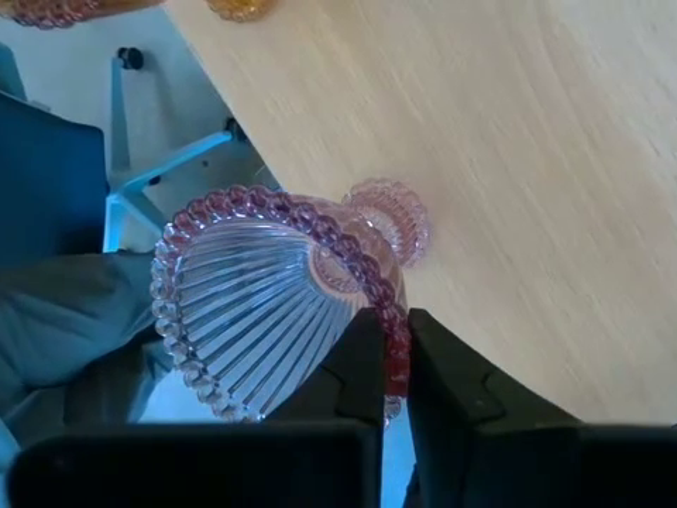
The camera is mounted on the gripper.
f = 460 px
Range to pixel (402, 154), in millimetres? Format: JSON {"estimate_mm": 173}
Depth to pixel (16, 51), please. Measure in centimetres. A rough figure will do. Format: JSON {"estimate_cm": 149}
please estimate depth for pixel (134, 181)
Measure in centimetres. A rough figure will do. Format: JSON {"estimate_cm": 128}
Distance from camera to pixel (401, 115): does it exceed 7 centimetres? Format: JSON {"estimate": true}
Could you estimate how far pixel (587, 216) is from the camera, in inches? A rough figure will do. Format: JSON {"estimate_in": 6}
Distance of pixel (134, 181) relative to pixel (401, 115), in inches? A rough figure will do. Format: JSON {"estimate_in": 50}
